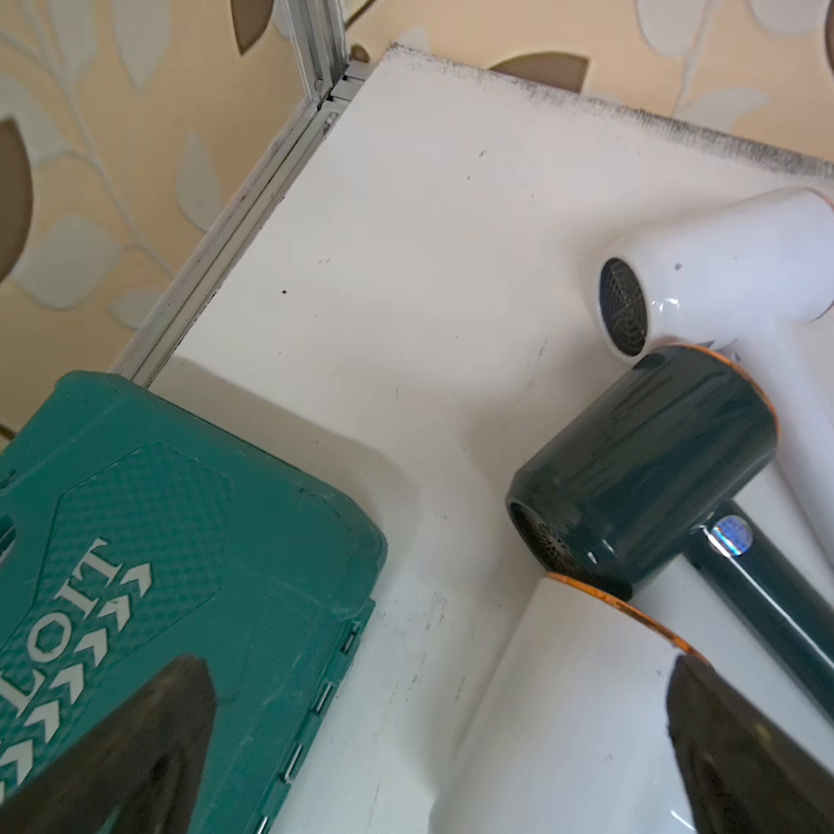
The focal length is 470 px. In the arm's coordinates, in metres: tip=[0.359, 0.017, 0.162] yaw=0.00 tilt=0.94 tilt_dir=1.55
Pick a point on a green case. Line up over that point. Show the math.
Green case: at (118, 579)
Where the gripper would land: (428, 672)
Offset right in the image ≈ -0.137 m
Offset up in the image ≈ 0.035 m
Image right, in the arm's axes = (cos(yaw), sin(yaw)) = (cos(0.00), sin(0.00)) = (1.000, 0.000)
Image up, in the arm's axes = (-sin(yaw), cos(yaw)) = (0.000, 1.000)
Move = offset right × image right + offset up × image up = -0.137 × (1.000, 0.000) + 0.035 × (0.000, 1.000) = (-0.137, 0.035) m
Target = tip + move = (0.359, 0.017) + (-0.137, 0.035) = (0.222, 0.052) m
Length of the move = √((-0.137)² + 0.035²) = 0.141 m
Lined up before the move (within 0.02 m)? 0.141 ≥ 0.02, so no
